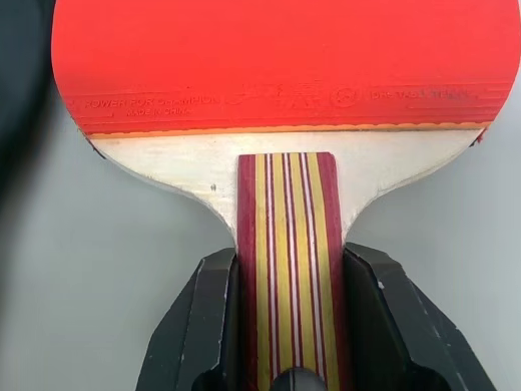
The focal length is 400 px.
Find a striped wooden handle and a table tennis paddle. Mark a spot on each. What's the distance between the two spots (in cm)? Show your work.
Striped wooden handle: at (290, 242), depth ≈ 8.9 cm
Table tennis paddle: at (284, 97), depth ≈ 11.2 cm
Gap in the image plane ≈ 3.9 cm
Depth gap = 11.2 - 8.9 = 2.3 cm
Total distance = √(gap in the image plane² + depth gap²) = √(3.9² + 2.3²) = 4.5 cm
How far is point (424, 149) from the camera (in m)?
0.106
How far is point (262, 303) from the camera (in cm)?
8.3
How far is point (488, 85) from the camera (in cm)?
11.0
